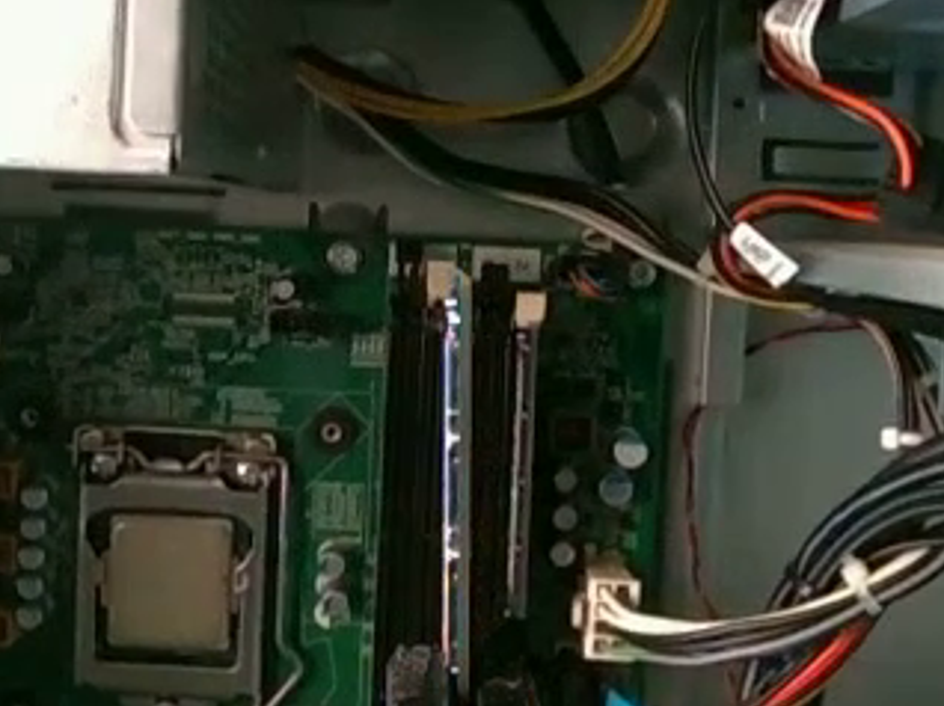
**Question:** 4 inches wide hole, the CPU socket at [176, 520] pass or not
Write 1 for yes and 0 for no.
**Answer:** 1

